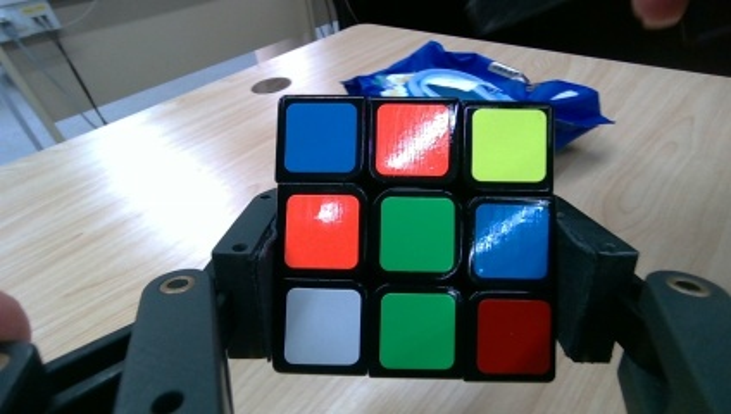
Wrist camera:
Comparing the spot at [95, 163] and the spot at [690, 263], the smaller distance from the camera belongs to the spot at [690, 263].
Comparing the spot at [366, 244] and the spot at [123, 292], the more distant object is the spot at [123, 292].
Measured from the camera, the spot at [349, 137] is 8.3 cm away.
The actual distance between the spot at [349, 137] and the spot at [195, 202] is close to 24.1 cm.
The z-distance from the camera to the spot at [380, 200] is 8.2 cm.
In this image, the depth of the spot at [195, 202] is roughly 28.8 cm.
